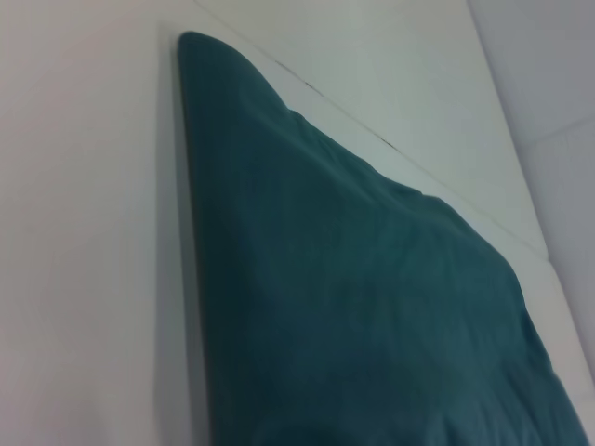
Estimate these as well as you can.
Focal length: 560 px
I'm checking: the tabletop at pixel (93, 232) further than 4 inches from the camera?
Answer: yes
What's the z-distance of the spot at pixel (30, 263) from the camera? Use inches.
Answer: 7.5 inches
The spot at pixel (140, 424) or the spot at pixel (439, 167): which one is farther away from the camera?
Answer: the spot at pixel (439, 167)
